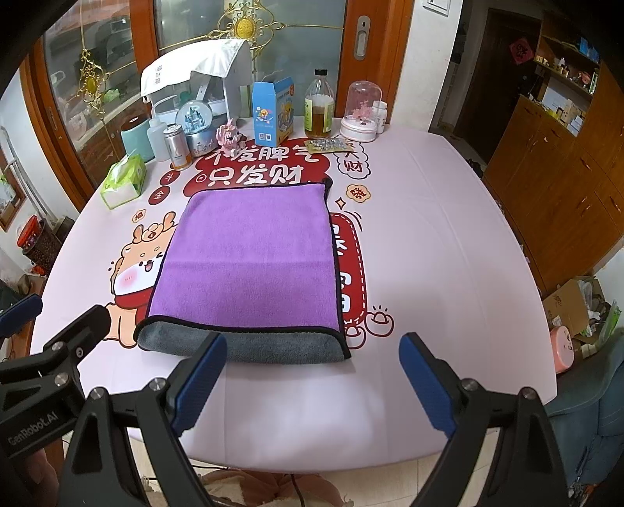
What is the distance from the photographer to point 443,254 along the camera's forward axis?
1.274 ft

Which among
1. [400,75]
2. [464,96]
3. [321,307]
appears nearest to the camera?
[321,307]

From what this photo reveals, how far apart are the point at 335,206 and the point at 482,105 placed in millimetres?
3132

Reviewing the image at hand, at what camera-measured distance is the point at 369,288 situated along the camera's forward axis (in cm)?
34.5

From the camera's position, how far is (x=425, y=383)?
81mm

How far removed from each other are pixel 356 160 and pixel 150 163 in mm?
572

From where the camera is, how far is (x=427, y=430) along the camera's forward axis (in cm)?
23.3

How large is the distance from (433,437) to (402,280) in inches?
9.56

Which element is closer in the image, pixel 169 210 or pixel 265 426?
pixel 265 426

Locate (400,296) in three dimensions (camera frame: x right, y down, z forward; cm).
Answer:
(13.1, 4.3, 34.0)

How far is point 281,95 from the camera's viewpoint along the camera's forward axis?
44.7 cm

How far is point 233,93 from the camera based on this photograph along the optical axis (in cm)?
52.1

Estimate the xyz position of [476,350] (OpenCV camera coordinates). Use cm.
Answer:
(25.5, 12.8, 29.3)

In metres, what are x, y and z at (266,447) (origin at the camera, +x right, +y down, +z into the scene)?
(-0.055, 0.213, 0.221)

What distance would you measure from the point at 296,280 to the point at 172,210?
30.7 centimetres

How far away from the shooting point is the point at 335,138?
0.574m

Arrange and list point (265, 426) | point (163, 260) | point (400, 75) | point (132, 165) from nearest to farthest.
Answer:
point (265, 426) < point (163, 260) < point (132, 165) < point (400, 75)

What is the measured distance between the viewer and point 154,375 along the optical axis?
9.92 inches

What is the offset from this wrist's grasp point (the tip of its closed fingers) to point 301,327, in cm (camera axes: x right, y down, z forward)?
(-1.6, 3.9, 16.8)

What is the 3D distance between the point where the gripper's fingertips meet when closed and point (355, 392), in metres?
0.187

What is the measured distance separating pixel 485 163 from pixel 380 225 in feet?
9.320

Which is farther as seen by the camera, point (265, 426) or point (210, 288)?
point (210, 288)

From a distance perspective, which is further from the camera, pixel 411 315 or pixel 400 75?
pixel 400 75

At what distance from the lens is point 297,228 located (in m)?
0.394

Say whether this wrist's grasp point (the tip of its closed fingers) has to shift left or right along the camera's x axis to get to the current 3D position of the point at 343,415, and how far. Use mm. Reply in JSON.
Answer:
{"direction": "right", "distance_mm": 36}

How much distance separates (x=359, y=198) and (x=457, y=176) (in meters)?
0.347

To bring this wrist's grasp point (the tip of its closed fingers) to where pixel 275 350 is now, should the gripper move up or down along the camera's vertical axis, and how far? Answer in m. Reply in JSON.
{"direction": "down", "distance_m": 0.062}
